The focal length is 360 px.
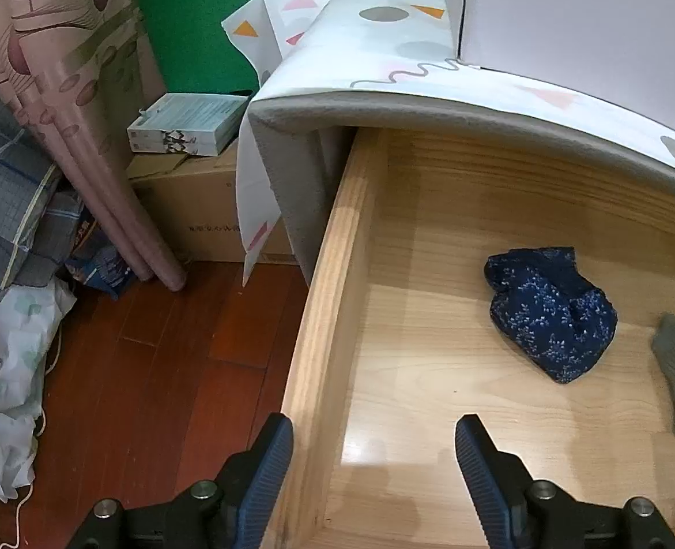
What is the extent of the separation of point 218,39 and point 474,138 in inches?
20.83

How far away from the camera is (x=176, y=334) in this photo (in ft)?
1.962

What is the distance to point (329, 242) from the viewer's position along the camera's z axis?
169 mm

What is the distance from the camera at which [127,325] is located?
2.055ft

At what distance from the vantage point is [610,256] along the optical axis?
22.9 centimetres

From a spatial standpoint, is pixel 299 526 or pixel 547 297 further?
pixel 547 297

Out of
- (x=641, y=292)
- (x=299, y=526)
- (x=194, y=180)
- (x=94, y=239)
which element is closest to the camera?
(x=299, y=526)

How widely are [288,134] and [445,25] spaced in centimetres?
12.3

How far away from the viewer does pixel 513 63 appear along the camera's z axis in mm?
127

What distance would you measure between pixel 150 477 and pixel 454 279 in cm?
57.4

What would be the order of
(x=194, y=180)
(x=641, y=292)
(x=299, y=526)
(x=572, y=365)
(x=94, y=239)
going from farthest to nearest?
(x=94, y=239)
(x=194, y=180)
(x=641, y=292)
(x=572, y=365)
(x=299, y=526)

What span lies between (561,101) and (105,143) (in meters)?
0.450

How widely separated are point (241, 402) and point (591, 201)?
0.536m

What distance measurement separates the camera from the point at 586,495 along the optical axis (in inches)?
5.69

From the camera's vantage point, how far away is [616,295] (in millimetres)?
211

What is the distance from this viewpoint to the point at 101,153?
34.4cm

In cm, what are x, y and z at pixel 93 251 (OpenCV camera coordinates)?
(-47.0, -6.1, 56.5)

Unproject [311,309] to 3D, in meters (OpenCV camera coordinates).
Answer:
(-0.011, 0.015, 0.152)

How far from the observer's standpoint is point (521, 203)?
0.263m

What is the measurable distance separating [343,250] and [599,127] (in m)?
0.129

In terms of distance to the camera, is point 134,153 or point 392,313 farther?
point 134,153

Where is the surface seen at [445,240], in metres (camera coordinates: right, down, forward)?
(0.078, -0.026, 0.250)
